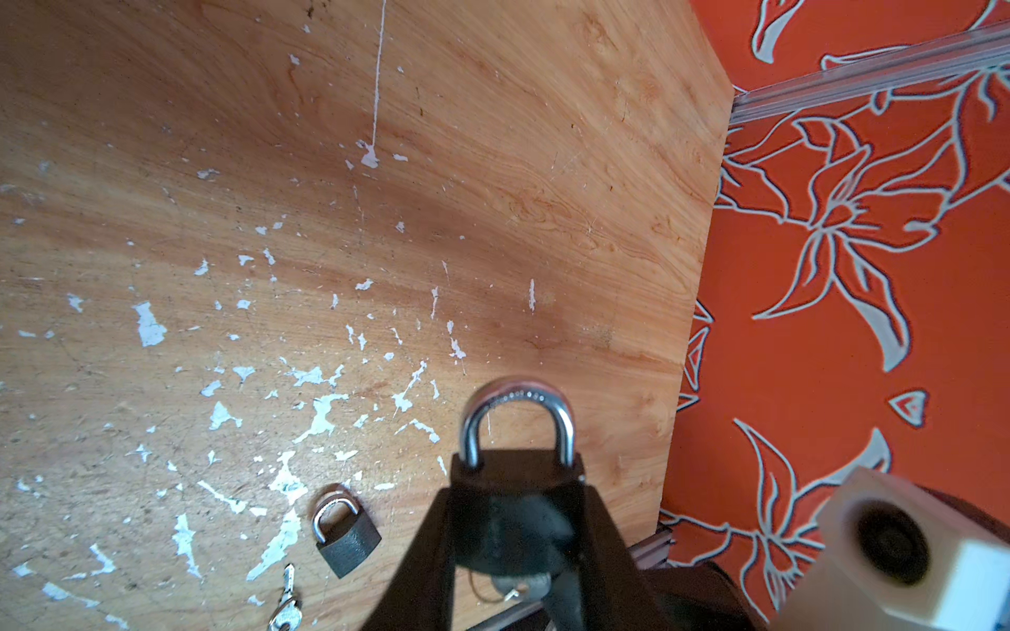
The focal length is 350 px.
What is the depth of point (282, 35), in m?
0.192
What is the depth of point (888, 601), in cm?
11.1
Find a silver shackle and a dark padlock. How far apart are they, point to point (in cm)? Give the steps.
Silver shackle: pixel (510, 388), depth ≈ 8.1 cm
Dark padlock: pixel (349, 542), depth ≈ 23.2 cm
Offset across the image ≈ 16.7 cm
Depth offset = 23.2 - 8.1 = 15.1 cm
Distance = √(offset across the image² + depth offset²) = √(16.7² + 15.1²) = 22.5 cm
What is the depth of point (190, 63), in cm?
17.0
